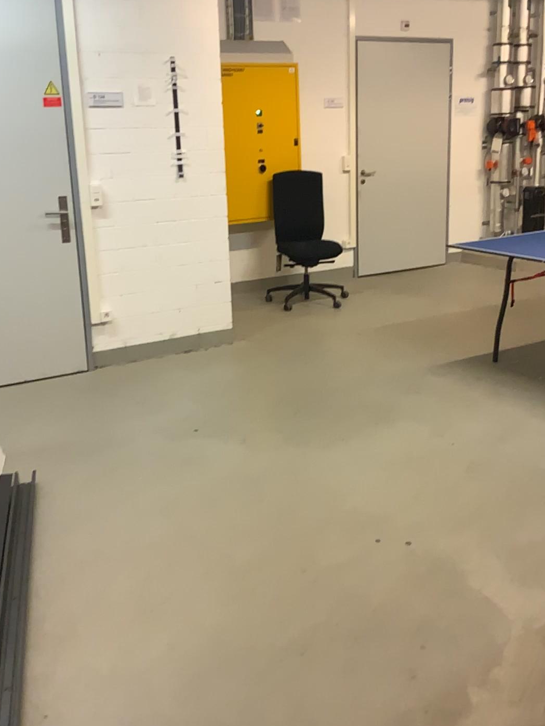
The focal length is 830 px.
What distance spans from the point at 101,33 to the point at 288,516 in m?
3.25

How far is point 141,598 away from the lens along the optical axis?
110 inches

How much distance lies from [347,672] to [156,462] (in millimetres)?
1700

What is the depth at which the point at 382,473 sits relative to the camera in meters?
3.64

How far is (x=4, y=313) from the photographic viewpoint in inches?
194

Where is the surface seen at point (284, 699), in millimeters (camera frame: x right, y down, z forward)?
(35, 905, 2294)

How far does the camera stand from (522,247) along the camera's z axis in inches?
189

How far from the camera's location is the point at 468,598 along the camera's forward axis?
2700mm

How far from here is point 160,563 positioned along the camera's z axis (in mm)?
3002

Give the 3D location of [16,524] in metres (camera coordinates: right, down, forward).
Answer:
(-0.98, 0.62, 3.26)

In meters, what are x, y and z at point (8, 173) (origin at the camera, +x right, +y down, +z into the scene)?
(-1.51, -1.09, 4.74)

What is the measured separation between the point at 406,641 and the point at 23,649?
1.13m

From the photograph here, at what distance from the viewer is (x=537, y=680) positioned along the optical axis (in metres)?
2.32

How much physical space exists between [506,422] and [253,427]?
4.19 feet

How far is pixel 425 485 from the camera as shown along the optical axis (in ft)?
11.5

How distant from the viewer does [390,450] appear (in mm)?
3882

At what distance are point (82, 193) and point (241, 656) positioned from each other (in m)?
3.26
